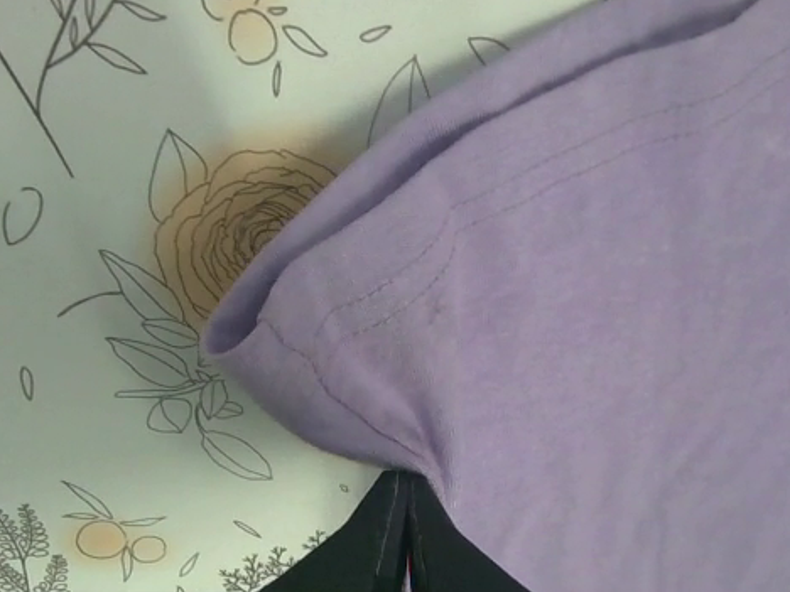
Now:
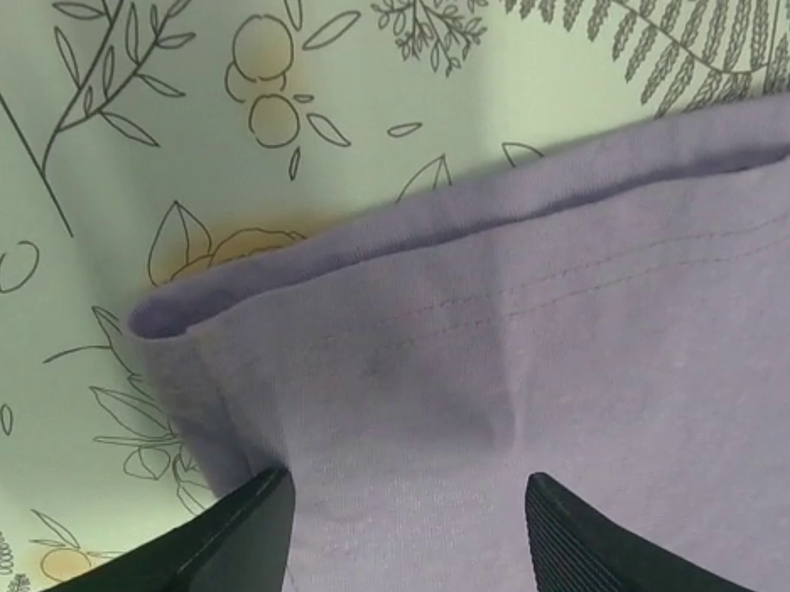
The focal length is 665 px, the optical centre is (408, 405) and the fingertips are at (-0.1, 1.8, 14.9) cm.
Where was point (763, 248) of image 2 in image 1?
[727, 118]
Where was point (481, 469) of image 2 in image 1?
[497, 381]
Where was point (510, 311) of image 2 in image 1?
[502, 207]
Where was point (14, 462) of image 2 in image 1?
[39, 430]
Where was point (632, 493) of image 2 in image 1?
[641, 392]
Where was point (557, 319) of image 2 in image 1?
[546, 211]
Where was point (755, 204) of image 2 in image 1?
[714, 71]
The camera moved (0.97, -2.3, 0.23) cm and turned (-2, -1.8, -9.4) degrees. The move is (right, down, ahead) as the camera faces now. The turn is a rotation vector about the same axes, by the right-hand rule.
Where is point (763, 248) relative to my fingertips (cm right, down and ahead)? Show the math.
Same point in image 1: (727, 118)
Lens distortion: small
Without the rotation = (727, 118) rotated by (2, 1.8, 9.4) degrees = (804, 145)
Disparity in y = 145 - 248 = -103 px
Pixels from centre = 145 - 405 = -260 px
Depth = (focal length · move down - pixels from centre · move ahead) / disparity = (665 · (-2.3) - (-260) · 0.23) / (-103) = (-1529.5 - (-59.8)) / (-103) = -1469.7 / (-103) = 14.3 cm
Right of the camera = (x - centre x) · depth / focal length = (763 - 408) · 14.3 / 665 = 7.6 cm
Down from the camera = (y - centre y) · depth / focal length = (248 - 405) · 14.3 / 665 = -3.4 cm
From the fingertips = (right, down, depth) - fingertips = (7.6, -3.4, 14.3) - (-0.1, 1.8, 14.9) = (7.7, -5.2, -0.6) cm
Would closing now pinch that exact spot? no
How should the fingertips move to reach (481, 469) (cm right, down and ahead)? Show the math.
Same point in image 1: (497, 381)
Lens distortion: small
Without the rotation = (497, 381) rotated by (2, 1.8, 9.4) degrees = (523, 374)
Disparity in y = 374 - 469 = -95 px
Pixels from centre = 374 - 405 = -31 px
Depth = (focal length · move down - pixels from centre · move ahead) / disparity = (665 · (-2.3) - (-31) · 0.23) / (-95) = (-1529.5 - (-7.13)) / (-95) = -1522.37 / (-95) = 16.0 cm
Right of the camera = (x - centre x) · depth / focal length = (481 - 408) · 16.0 / 665 = 1.8 cm
Down from the camera = (y - centre y) · depth / focal length = (469 - 405) · 16.0 / 665 = 1.5 cm
From the fingertips = (right, down, depth) - fingertips = (1.8, 1.5, 16.0) - (-0.1, 1.8, 14.9) = (1.9, -0.3, 1.1) cm
Would closing now pinch that exact spot? maybe
